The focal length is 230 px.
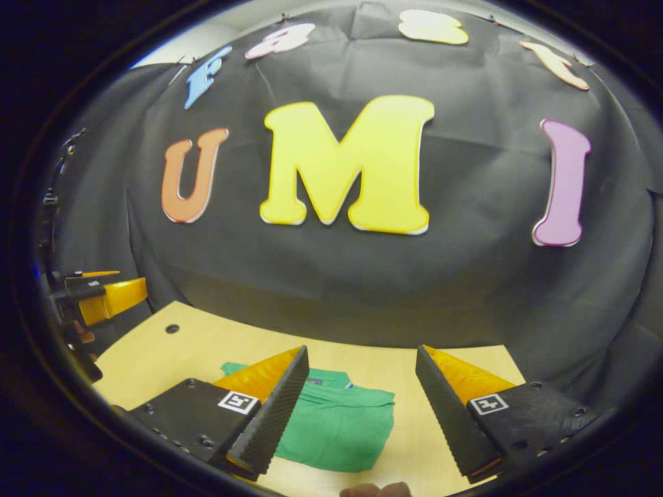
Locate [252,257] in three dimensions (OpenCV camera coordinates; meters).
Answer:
(-0.187, 0.024, 0.498)

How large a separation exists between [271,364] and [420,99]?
49.1cm

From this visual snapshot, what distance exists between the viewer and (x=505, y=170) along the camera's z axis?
282 mm

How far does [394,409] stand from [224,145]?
30.51 inches

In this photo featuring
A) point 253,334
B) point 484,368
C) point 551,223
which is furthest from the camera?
point 253,334

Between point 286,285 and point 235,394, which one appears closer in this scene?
point 235,394

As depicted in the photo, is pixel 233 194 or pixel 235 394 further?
pixel 233 194

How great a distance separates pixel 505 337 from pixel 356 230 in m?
0.52

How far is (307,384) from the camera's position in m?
0.39

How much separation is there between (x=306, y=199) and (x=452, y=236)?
0.29 metres

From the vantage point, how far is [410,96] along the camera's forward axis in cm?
31.2

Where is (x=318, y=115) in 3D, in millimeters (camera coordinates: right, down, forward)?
(-39, -309, 379)

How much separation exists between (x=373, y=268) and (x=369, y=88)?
1.388ft

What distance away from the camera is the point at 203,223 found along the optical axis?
51.1 cm

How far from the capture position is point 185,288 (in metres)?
0.62

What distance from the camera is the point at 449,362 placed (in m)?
0.10

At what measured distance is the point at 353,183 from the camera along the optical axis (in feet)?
1.28

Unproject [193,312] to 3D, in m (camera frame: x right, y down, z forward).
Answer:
(-0.483, 0.236, 0.619)

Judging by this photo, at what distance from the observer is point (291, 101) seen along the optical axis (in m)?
0.39

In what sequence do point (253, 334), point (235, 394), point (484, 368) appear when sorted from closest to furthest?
point (235, 394) < point (484, 368) < point (253, 334)

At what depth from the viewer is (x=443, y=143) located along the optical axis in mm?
316

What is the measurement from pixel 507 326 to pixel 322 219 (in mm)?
547

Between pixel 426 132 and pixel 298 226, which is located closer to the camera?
pixel 426 132
